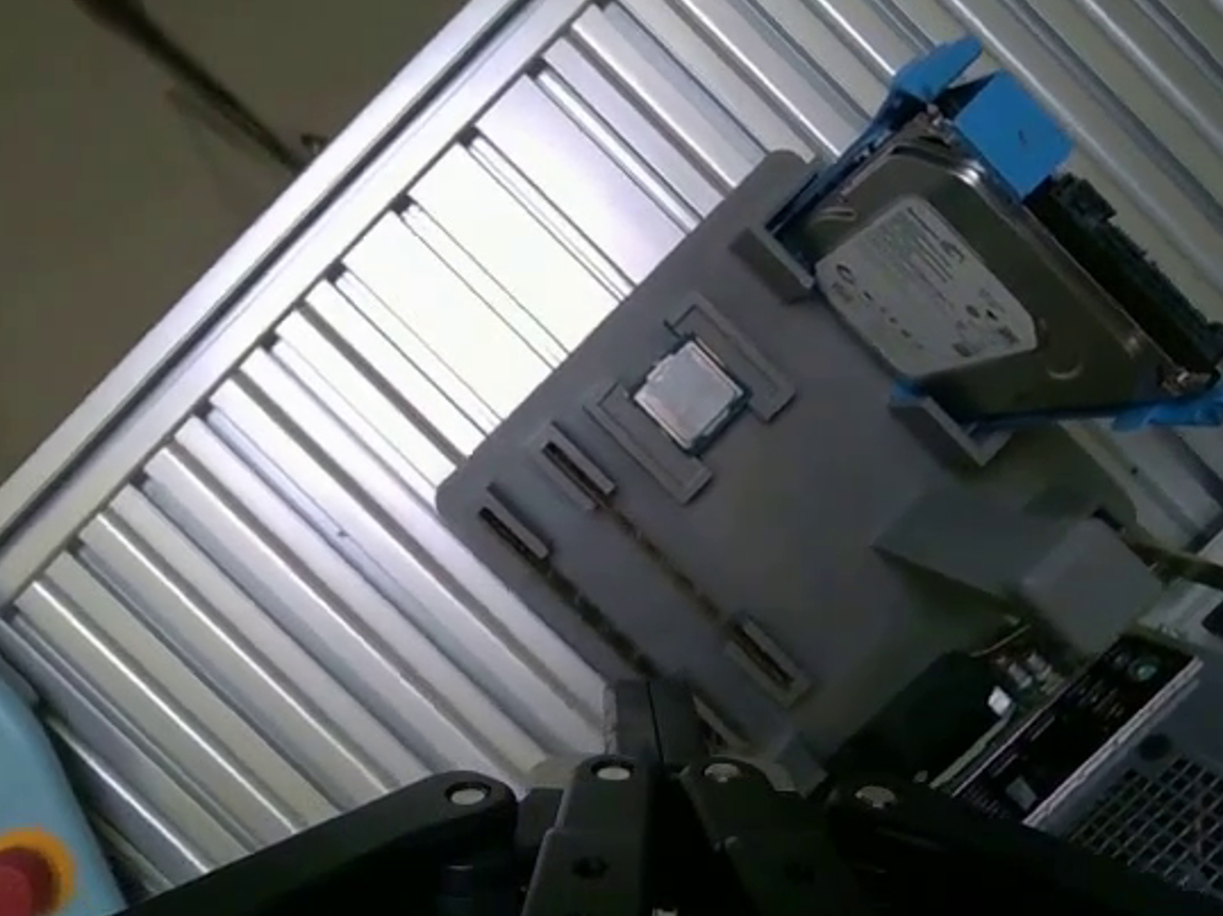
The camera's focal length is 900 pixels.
**Let's figure out how wide the square silver processor chip located at [689, 396] is.
A: 4 cm
B: 2 cm
C: 1 cm
D: 7 cm**
A

